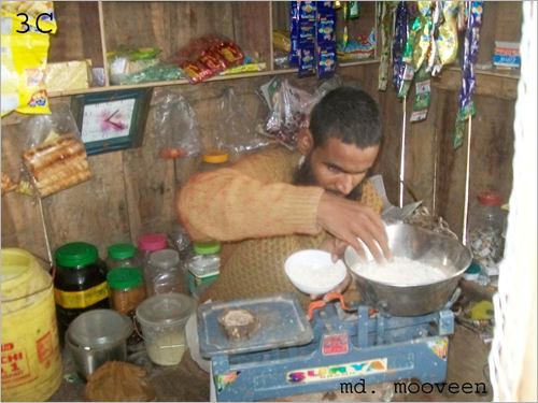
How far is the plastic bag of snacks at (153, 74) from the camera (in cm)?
166.4
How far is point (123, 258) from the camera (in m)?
1.76
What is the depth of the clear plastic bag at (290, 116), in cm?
192.1
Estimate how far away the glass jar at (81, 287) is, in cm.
164.6
